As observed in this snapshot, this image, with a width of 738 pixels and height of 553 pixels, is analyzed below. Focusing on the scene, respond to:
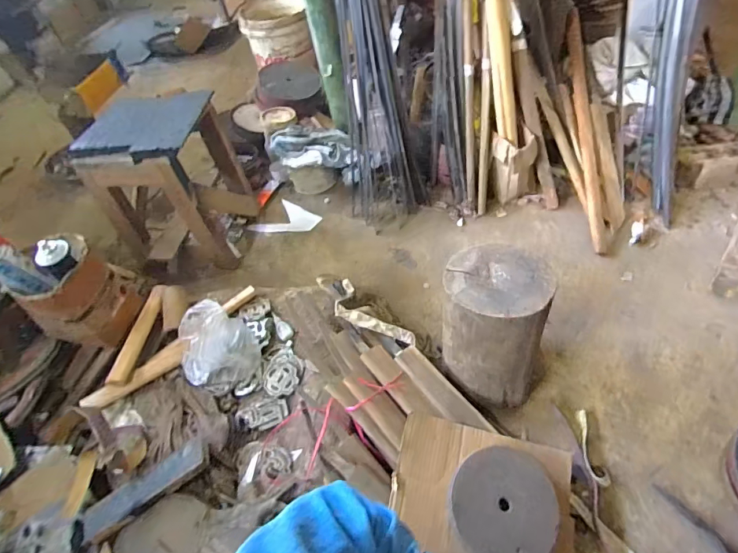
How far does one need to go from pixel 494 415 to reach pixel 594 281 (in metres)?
0.473

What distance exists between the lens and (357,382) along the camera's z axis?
91.3 cm

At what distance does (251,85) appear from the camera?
204.7cm

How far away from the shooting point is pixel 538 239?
1267mm

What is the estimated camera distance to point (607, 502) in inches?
32.51

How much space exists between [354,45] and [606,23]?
0.949m

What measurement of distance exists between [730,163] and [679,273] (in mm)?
462

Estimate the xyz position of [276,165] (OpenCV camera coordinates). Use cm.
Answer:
(-33.8, -40.6, 160.6)

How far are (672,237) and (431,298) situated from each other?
699 millimetres

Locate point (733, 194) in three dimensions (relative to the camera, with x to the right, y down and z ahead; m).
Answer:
(1.093, -0.247, 1.285)

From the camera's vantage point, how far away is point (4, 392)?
92.4 centimetres

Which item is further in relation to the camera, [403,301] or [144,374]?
[403,301]

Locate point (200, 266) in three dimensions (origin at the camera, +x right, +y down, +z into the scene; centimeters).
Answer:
(-50.9, -3.2, 134.7)

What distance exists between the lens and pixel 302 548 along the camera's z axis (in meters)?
0.300

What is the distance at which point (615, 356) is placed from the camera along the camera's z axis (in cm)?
102.7

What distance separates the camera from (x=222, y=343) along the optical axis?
0.979 meters

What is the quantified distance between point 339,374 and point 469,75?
0.898 meters

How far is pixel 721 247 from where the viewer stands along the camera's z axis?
115.6 centimetres

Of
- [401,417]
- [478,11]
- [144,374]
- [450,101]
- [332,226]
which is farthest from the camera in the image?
[332,226]

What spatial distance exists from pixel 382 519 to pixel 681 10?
4.441 ft

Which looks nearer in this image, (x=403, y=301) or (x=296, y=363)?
(x=296, y=363)

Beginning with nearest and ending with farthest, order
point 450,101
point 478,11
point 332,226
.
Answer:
point 478,11 → point 450,101 → point 332,226

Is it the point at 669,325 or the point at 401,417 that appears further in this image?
the point at 669,325
